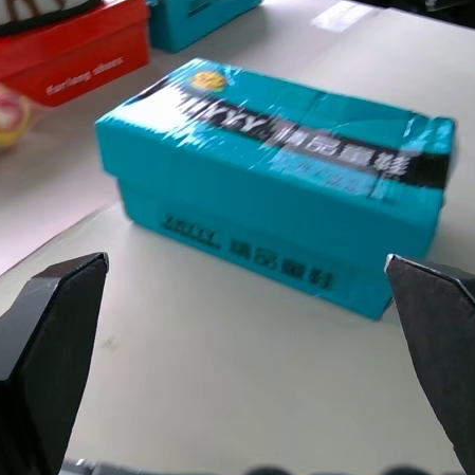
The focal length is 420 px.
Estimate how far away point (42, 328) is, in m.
0.067
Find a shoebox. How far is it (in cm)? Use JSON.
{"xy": [294, 182], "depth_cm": 23.9}
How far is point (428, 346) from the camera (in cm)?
8.5
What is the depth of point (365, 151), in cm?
25.8
